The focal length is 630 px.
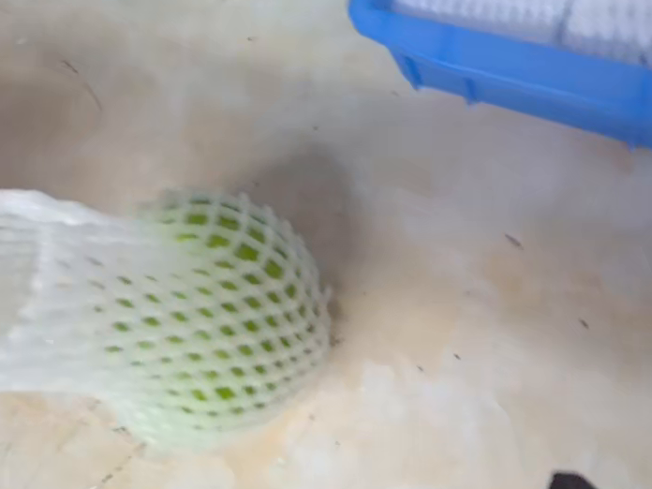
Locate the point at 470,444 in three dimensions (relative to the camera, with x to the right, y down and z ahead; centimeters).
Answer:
(4.8, 6.3, 23.3)

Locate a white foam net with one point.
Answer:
(180, 318)

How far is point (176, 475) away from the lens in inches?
10.36

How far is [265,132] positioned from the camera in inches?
11.16

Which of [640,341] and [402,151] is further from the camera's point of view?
[402,151]

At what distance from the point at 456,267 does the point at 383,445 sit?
6.6 cm

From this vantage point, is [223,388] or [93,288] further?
[223,388]

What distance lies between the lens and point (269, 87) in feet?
0.944

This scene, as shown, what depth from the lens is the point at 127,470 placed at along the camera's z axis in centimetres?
27.0

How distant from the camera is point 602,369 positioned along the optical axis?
22.6 cm

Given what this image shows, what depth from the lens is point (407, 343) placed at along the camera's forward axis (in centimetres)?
24.6

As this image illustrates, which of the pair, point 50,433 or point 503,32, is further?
point 50,433

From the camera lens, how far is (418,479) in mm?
236

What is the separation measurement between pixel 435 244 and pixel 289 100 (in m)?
0.090

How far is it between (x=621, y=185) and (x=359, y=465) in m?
0.133

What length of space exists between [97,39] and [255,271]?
199 mm

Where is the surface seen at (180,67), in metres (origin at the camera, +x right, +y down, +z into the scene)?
(-0.075, -0.084, 0.306)

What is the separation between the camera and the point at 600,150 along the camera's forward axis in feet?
0.785
